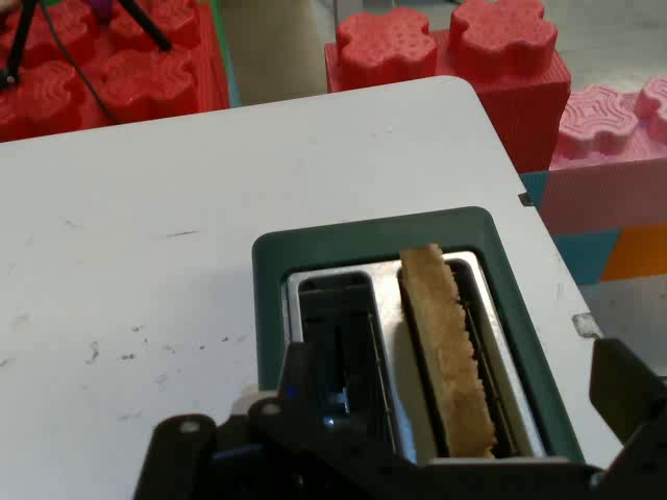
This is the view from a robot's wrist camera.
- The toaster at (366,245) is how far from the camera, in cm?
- 31.5 cm.
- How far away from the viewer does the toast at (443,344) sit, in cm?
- 21.9 cm.
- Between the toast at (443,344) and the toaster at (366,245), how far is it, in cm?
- 10.5 cm.
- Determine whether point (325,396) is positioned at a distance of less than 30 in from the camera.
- Yes.
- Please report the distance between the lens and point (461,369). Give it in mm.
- 214 mm.
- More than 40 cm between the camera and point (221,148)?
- Yes.
